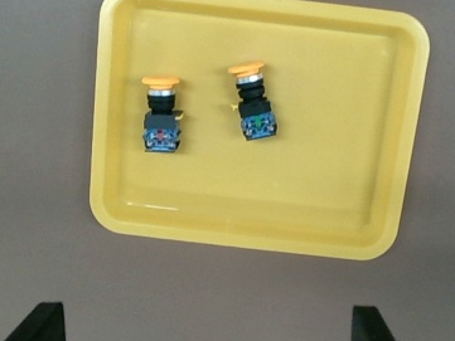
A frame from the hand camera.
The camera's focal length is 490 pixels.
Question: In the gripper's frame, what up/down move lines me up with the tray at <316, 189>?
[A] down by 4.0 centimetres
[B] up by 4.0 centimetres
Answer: A

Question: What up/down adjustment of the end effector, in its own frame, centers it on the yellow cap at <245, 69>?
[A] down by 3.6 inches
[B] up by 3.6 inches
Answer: B

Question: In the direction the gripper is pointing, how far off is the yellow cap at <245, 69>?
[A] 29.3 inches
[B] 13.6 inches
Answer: B

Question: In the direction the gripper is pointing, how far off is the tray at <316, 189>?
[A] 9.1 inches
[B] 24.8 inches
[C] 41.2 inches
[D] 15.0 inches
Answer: D

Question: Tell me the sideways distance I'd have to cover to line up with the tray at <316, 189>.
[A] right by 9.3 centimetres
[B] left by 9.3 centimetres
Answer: A

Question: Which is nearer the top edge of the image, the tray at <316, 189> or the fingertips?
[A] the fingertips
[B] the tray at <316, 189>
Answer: B

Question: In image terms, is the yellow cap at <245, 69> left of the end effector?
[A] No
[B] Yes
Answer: A

